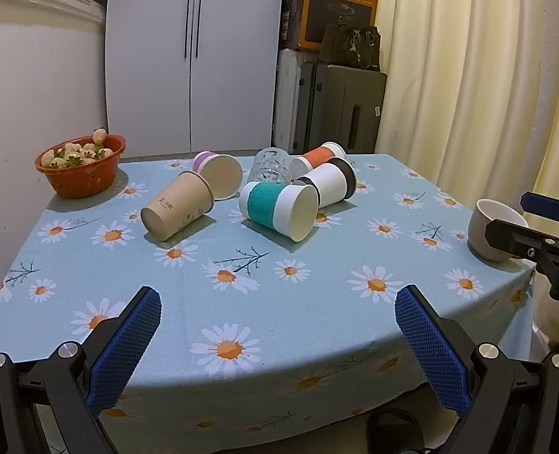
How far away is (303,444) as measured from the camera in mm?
492

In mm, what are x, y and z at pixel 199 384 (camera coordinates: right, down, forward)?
(-66, 132, 214)

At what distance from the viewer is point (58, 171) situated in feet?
1.188

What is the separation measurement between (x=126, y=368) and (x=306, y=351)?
19.5 cm

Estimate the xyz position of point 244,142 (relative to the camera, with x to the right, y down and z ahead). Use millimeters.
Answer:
(-214, -523, 1759)

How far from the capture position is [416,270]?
1.159 ft

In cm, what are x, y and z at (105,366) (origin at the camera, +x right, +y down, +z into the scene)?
(-5.0, 4.2, 6.8)

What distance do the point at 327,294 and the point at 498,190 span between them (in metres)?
0.871

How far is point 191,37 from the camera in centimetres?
131.2

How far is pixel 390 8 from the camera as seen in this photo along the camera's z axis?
3.659 feet

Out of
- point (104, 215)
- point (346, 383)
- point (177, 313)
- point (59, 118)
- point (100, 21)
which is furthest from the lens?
point (100, 21)

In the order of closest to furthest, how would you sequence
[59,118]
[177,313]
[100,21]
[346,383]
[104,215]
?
1. [177,313]
2. [346,383]
3. [104,215]
4. [59,118]
5. [100,21]

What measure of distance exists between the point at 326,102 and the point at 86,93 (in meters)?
1.182

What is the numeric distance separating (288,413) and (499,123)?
104.6 centimetres

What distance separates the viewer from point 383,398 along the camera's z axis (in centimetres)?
38.5

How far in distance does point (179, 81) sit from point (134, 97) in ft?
0.903

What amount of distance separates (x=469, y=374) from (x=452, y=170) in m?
1.187

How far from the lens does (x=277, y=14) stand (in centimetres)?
136.5

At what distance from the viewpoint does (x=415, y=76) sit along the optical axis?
112.5 cm

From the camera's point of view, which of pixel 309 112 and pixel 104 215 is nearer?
pixel 104 215

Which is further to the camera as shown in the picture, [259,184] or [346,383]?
[259,184]

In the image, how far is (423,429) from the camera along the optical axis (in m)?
0.496

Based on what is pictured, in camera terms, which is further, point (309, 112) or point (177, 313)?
point (309, 112)
